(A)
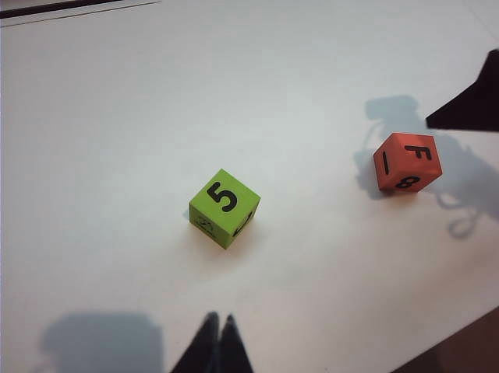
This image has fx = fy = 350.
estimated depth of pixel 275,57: 50.9 centimetres
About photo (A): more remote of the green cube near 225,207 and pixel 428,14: pixel 428,14
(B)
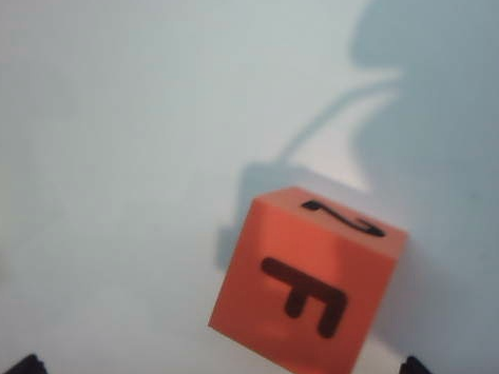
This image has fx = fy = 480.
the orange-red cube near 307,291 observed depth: 15.4 centimetres
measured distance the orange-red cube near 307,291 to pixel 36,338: 18.6 centimetres
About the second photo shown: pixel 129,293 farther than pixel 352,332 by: 9.6 centimetres
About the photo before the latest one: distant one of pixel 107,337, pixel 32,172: pixel 32,172
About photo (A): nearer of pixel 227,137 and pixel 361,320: pixel 361,320
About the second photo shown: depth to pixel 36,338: 27.1 centimetres
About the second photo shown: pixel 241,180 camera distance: 21.8 centimetres
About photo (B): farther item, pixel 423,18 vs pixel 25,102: pixel 25,102
